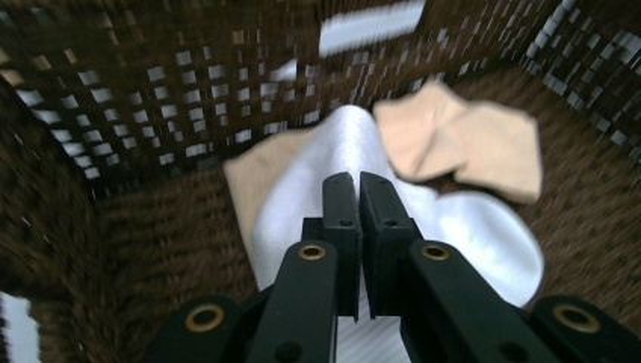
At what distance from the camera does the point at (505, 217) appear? 192 millimetres
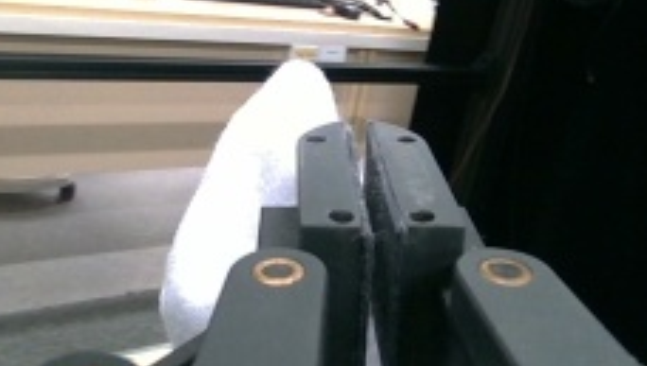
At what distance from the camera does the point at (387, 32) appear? 1710 millimetres
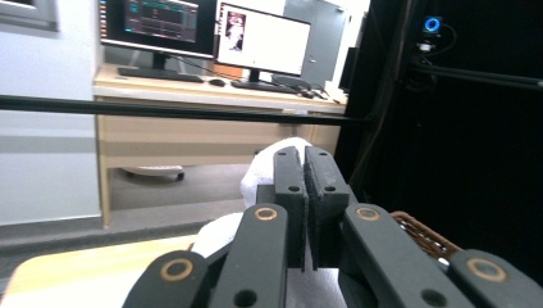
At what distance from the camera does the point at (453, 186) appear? 1329 millimetres
